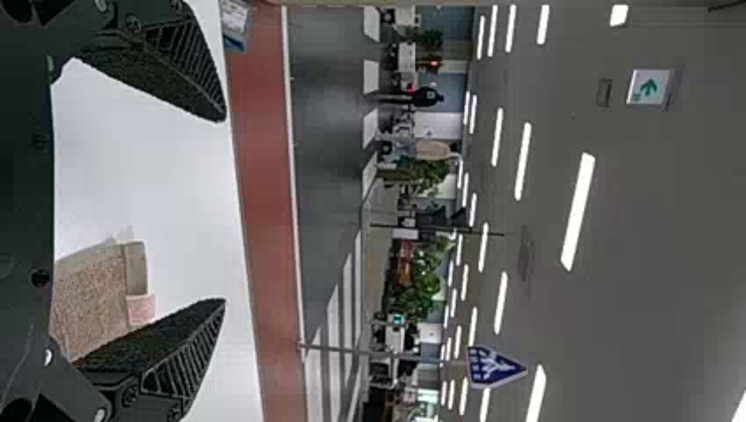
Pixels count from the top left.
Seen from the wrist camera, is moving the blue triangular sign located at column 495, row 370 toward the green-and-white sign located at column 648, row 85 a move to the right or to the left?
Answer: right
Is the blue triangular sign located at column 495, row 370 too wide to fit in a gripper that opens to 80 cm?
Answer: no
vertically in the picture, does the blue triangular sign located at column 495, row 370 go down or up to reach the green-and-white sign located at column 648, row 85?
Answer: up
